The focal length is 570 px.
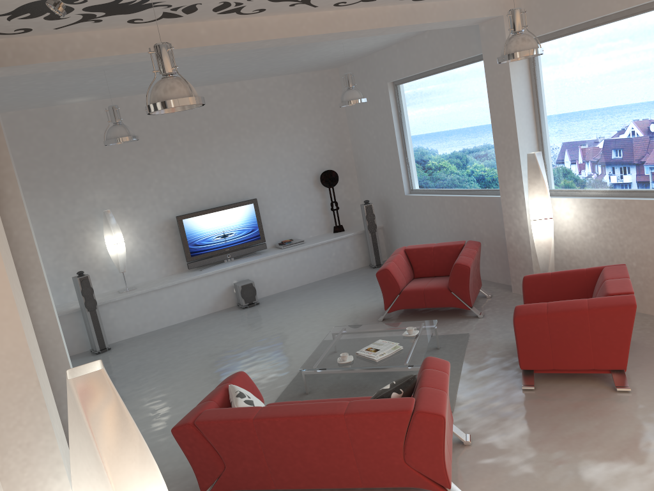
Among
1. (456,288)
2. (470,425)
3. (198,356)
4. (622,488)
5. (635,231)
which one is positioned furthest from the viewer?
(198,356)

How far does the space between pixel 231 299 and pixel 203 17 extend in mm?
5158

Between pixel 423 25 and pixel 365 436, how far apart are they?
437 centimetres

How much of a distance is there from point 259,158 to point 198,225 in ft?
5.24

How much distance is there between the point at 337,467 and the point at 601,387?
2.40 meters

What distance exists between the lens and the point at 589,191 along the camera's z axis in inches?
245

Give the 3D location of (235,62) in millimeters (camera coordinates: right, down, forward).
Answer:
(-1182, -2376, 7356)

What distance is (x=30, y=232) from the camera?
4418mm

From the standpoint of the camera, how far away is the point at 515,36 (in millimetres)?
4786

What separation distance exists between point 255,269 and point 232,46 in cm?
462

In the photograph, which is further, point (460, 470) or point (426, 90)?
point (426, 90)

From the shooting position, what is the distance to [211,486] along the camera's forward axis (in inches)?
154

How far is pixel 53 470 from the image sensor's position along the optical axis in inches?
80.0

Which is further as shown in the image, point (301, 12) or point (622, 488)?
point (301, 12)

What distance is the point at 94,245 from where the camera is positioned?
8.64 meters

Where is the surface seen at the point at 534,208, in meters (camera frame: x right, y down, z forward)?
(2.28, -0.40, 6.22)

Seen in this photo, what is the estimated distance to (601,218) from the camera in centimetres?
603

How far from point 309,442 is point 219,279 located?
223 inches

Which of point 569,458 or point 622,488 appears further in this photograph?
point 569,458

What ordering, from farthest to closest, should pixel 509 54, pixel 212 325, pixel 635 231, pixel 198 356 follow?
pixel 212 325 > pixel 198 356 > pixel 635 231 > pixel 509 54

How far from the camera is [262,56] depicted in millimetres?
7299

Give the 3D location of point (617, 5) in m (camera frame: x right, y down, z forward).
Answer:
(2.72, -2.24, 5.30)

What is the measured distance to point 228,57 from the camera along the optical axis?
22.7 ft
